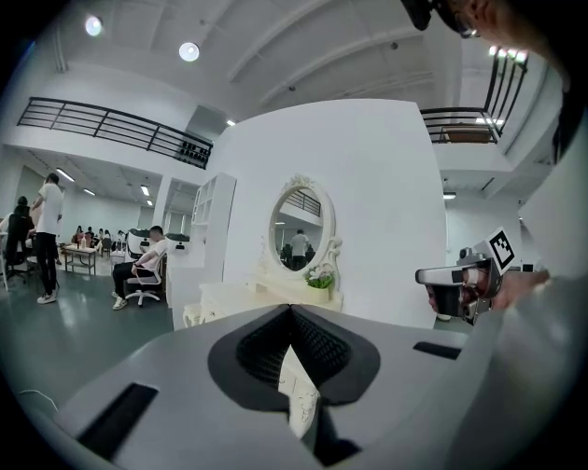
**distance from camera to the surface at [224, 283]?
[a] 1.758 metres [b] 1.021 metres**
[b] 1.021 metres

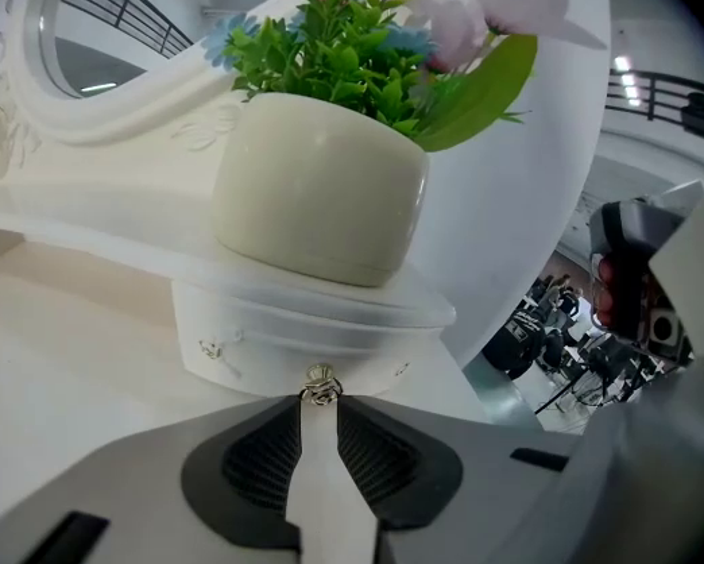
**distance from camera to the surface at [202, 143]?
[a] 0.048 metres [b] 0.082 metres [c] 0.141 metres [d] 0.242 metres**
[c] 0.141 metres

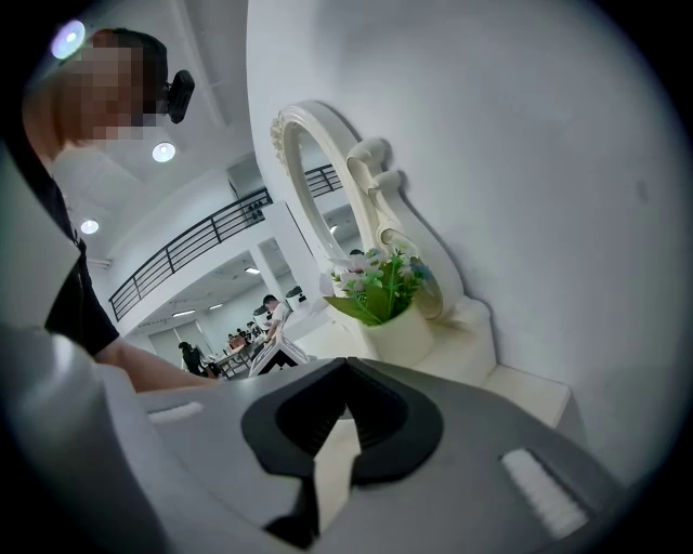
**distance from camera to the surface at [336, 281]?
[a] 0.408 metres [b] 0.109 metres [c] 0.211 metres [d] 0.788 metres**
[c] 0.211 metres

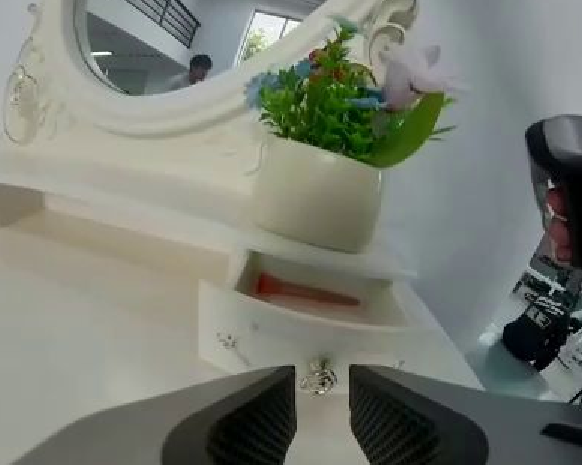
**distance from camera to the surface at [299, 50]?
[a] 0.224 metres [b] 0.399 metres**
[a] 0.224 metres

